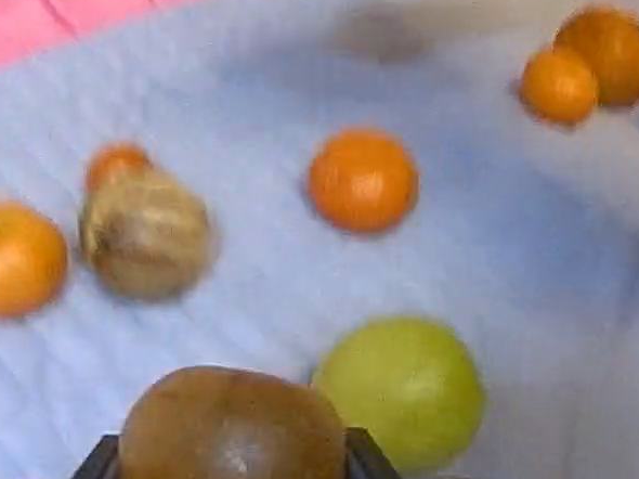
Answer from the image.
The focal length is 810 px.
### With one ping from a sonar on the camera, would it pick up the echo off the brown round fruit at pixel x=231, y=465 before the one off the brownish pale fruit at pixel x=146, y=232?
yes

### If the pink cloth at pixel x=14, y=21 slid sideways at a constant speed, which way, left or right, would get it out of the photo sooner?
left

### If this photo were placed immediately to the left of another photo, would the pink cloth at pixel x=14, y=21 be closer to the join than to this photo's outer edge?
no

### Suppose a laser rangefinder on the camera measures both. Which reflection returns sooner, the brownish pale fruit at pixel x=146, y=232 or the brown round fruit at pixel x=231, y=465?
the brown round fruit

